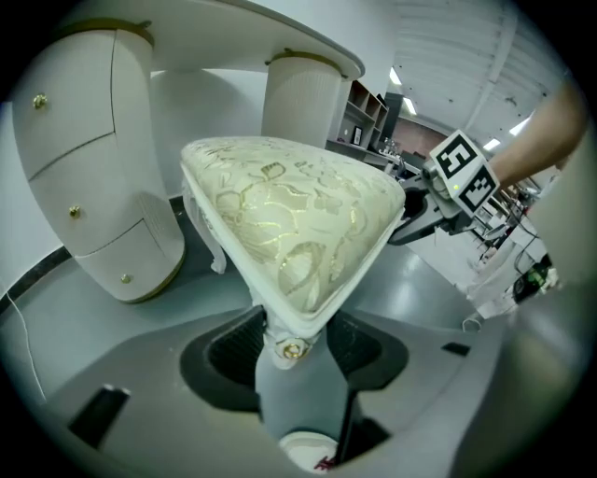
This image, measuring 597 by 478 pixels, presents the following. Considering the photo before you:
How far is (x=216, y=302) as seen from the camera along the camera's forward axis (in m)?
0.389

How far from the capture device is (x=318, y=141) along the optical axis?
476 millimetres

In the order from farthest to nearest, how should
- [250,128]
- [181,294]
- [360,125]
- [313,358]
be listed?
[360,125] > [250,128] > [181,294] > [313,358]

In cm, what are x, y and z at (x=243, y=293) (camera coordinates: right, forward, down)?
(-18.0, 42.9, 17.9)

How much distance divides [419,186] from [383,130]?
2.262 metres

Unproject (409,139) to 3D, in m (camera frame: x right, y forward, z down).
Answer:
(4.484, 4.078, -4.026)

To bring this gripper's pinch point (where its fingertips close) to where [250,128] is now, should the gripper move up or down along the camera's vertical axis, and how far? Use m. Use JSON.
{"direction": "up", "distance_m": 0.700}

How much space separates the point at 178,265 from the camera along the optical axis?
43.5cm

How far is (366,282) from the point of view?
54.5 cm

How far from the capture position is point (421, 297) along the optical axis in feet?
1.676

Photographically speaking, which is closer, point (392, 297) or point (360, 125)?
point (392, 297)

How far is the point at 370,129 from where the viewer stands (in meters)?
1.222

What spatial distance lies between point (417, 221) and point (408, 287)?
56.7 cm

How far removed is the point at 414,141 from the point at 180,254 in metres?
7.420

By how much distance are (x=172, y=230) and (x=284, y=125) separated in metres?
0.554

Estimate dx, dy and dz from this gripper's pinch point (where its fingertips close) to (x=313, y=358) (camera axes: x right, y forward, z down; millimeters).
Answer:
(34, 208, 277)

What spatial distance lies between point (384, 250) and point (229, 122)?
1111 millimetres

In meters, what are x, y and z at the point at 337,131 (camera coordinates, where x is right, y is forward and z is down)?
(0.312, 0.958, -0.879)

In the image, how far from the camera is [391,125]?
1.479 meters

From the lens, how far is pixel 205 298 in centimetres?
38.8

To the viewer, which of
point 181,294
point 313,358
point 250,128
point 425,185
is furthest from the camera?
point 250,128

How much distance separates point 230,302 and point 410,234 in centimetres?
48.8

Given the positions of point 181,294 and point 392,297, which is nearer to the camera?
point 181,294

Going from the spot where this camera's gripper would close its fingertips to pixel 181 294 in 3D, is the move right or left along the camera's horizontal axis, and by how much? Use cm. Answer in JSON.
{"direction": "left", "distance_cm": 40.1}

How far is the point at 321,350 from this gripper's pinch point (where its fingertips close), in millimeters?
349

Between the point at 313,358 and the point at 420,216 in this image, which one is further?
the point at 313,358

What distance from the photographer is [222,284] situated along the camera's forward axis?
1.440ft
